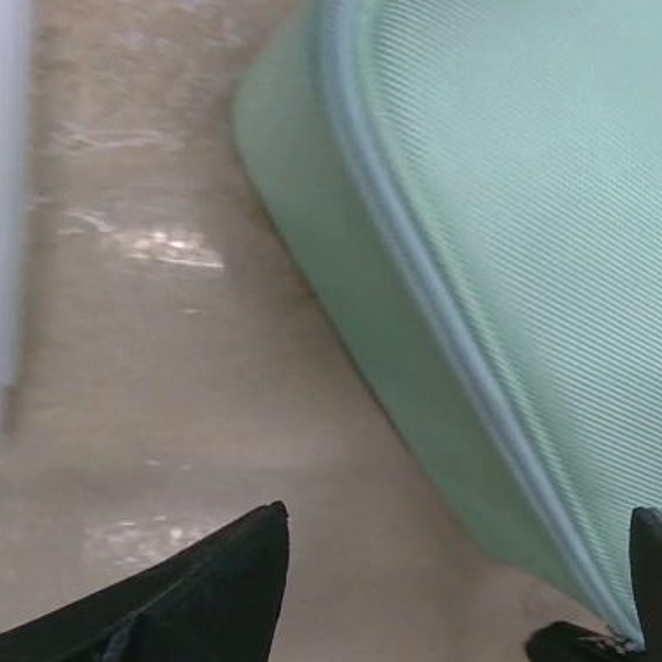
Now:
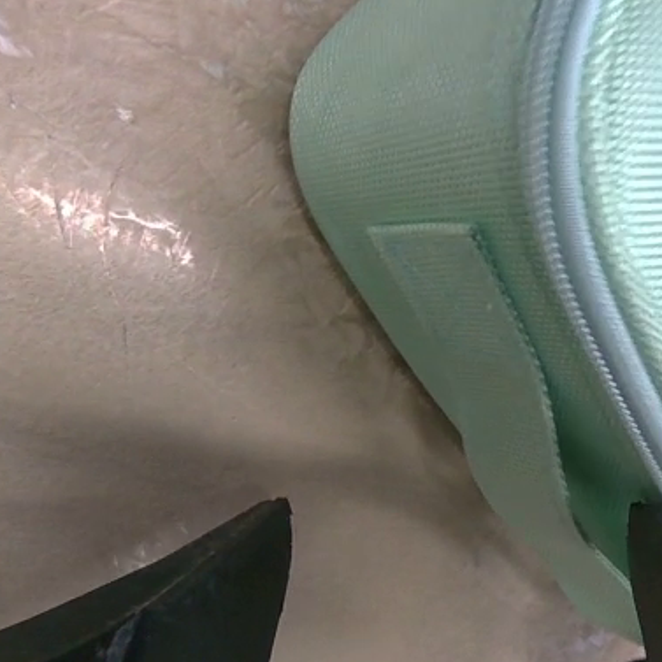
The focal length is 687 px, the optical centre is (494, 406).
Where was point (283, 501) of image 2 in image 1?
on the gripper
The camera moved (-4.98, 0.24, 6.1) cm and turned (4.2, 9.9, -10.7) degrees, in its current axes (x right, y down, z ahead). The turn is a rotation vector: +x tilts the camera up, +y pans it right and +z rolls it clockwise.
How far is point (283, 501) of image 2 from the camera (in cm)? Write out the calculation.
Same point in image 1: it moves with the camera, so can't triangulate
Depth: about 15.0 cm
